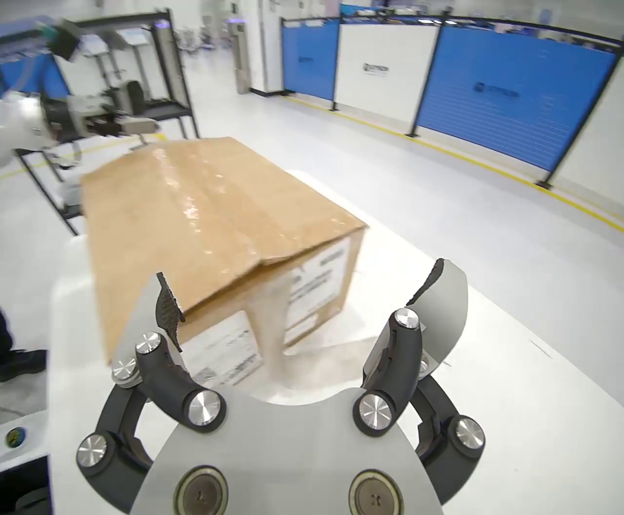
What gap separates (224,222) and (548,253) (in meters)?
1.97

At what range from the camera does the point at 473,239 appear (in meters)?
1.43

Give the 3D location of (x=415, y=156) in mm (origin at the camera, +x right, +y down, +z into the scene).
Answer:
(1196, -995, 2335)

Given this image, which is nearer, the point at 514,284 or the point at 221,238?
the point at 221,238

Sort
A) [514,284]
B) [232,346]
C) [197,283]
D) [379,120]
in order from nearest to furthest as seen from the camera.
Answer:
1. [197,283]
2. [232,346]
3. [514,284]
4. [379,120]

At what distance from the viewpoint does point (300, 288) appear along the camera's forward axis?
0.784ft

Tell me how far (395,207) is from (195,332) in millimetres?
1735

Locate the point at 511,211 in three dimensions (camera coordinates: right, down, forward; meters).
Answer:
(1.601, -0.319, 1.649)

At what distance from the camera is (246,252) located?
20.1 cm

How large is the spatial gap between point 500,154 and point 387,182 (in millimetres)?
1300

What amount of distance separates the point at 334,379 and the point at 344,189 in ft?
5.73

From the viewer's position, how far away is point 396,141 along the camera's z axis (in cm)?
262.2

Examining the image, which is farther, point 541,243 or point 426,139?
point 426,139

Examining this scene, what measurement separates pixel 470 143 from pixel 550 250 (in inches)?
58.82

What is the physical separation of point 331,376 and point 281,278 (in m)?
0.16

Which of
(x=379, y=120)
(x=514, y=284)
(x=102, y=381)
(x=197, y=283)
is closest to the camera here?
(x=197, y=283)

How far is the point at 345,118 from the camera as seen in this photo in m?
3.23

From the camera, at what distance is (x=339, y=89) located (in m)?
3.39

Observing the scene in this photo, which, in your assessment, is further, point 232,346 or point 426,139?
point 426,139

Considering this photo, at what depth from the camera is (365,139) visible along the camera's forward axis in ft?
8.73

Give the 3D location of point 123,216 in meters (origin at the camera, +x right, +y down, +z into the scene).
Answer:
(-0.186, -0.039, 0.249)

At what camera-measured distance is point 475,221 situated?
156.6 cm

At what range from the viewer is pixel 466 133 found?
2313 millimetres
